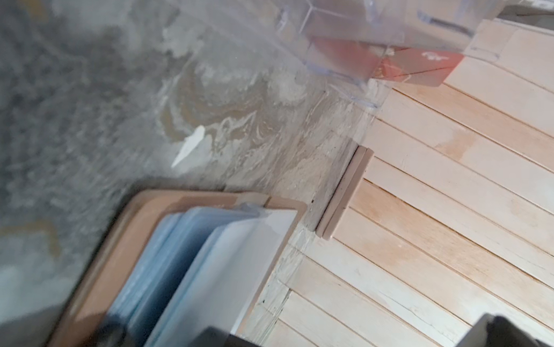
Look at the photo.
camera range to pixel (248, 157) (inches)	6
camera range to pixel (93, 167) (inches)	3
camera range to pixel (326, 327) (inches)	32
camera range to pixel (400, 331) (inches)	31
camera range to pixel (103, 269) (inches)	3
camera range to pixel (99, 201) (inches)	3
